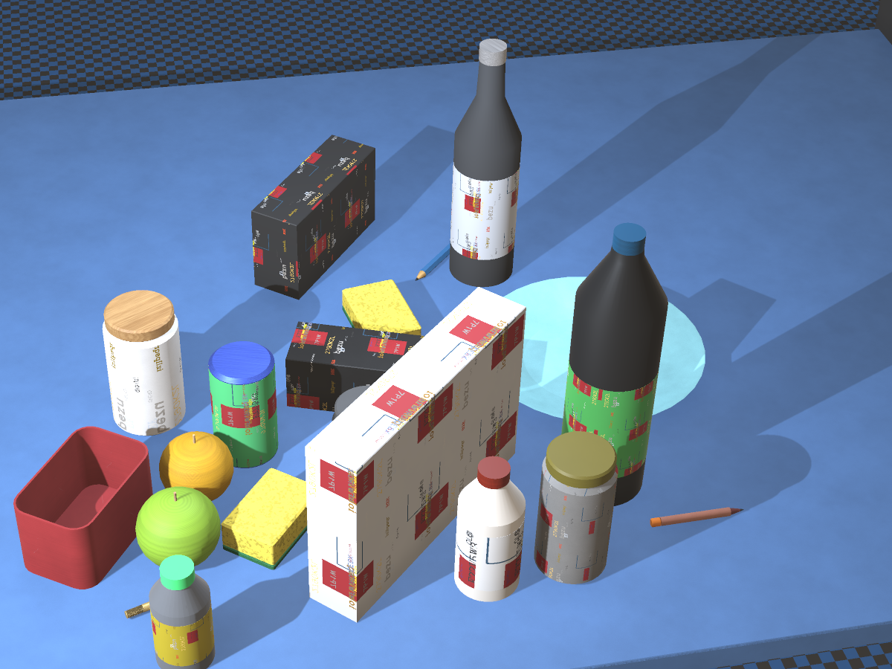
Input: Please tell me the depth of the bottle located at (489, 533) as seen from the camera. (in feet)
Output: The camera is 5.1 ft from the bottle located at (489, 533).
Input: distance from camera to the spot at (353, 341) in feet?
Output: The spot at (353, 341) sits about 5.9 ft away.
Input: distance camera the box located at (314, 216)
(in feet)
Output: The depth is 6.3 ft.
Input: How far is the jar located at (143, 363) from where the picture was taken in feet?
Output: The jar located at (143, 363) sits about 5.6 ft away.
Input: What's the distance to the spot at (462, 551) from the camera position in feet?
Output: Roughly 5.2 ft.
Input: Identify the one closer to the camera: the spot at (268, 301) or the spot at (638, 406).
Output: The spot at (638, 406), by the look of it.
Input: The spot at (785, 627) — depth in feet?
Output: Roughly 5.2 ft from the viewpoint.
